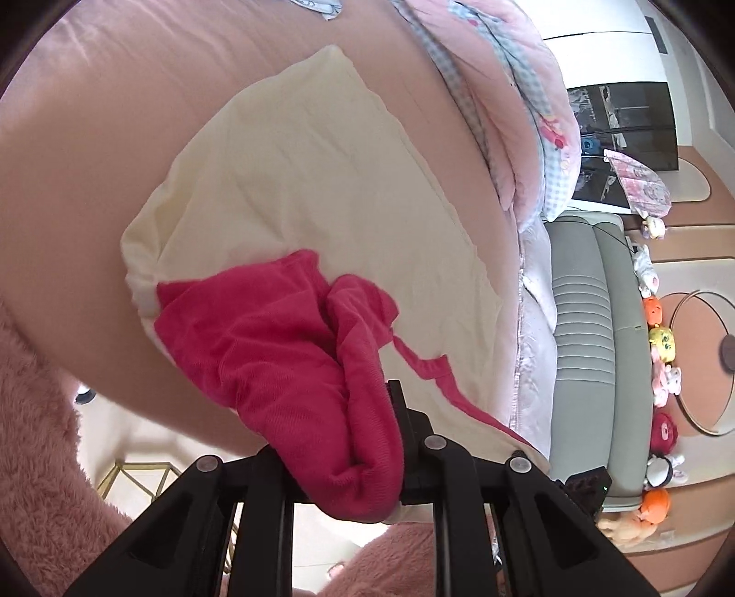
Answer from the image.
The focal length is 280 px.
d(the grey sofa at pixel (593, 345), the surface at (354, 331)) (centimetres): 127.0
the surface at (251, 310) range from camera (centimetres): 11.1
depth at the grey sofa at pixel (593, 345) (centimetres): 90.5
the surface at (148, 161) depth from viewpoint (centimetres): 11.6
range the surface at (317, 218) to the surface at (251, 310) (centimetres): 13.0
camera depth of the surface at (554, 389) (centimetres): 91.7
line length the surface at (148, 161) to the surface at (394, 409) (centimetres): 19.1
